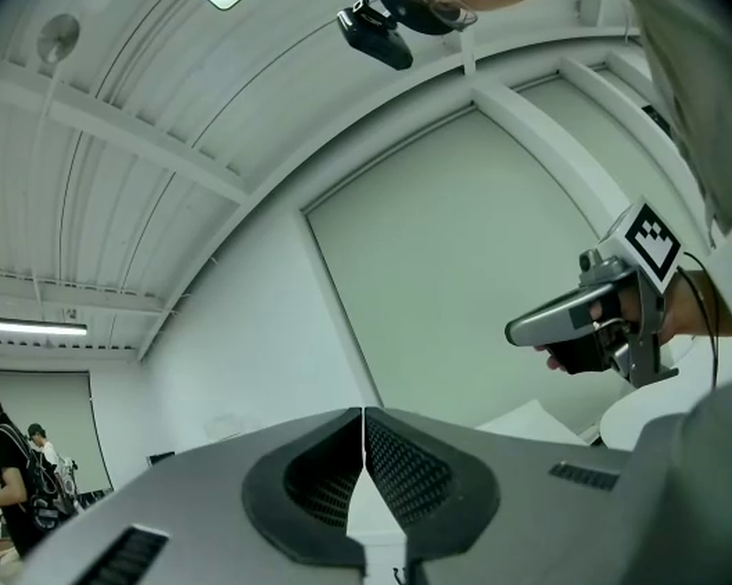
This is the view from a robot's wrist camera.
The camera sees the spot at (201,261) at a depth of 1680 mm.
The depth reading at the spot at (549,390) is 799 mm.
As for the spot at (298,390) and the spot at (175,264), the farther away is the spot at (175,264).
